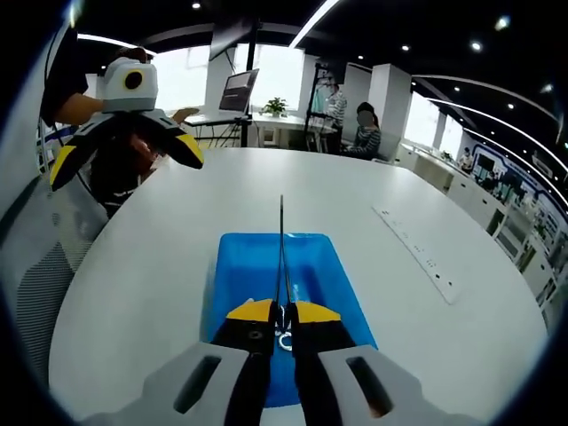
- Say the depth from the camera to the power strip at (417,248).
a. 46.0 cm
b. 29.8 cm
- b.
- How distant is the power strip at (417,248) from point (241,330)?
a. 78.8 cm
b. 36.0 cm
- b.
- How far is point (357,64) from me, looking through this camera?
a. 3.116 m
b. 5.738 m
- a.
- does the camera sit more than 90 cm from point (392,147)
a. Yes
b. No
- a.
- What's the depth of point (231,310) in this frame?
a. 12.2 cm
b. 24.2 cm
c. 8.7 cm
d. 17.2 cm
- d.
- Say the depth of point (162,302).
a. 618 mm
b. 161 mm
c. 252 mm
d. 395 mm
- b.
